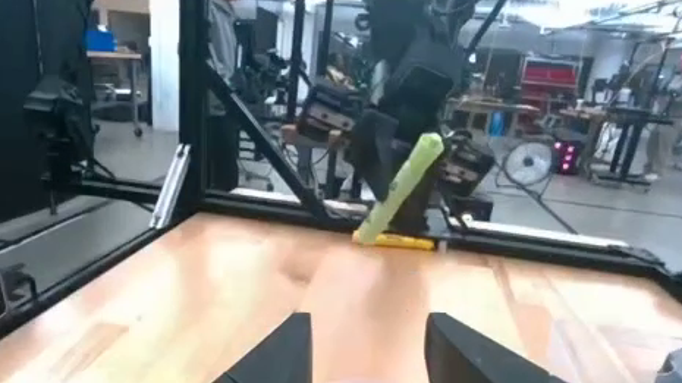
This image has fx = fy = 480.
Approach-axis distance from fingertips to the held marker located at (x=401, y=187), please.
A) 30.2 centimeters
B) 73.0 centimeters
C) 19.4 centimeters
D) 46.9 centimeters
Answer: A
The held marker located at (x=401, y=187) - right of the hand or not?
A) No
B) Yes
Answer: B
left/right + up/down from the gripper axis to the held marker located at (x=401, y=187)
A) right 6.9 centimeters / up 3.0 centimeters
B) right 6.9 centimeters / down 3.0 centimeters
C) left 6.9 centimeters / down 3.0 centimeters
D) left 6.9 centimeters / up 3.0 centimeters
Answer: B
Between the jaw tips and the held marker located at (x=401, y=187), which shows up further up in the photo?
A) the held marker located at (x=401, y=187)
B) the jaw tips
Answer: A
